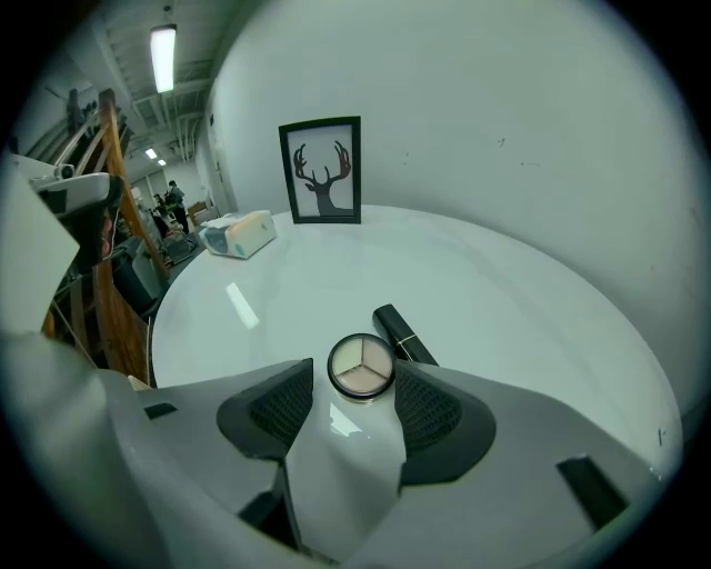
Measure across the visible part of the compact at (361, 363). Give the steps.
True span ≈ 4.1 cm
Edge pixels: (361, 333), (361, 399)
Span in pixels = 399 − 333 = 66 px
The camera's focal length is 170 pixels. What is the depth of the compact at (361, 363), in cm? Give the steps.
Depth = focal length × true span / span in pixels = 170 × 4.1 / 66 = 10.6 cm
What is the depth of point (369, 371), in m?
0.096
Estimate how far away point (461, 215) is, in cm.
38.9
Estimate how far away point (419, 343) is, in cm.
11.8
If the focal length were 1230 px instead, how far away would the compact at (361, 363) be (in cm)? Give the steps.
Depth = focal length × true span / span in pixels = 1230 × 4.1 / 66 = 76.4 cm
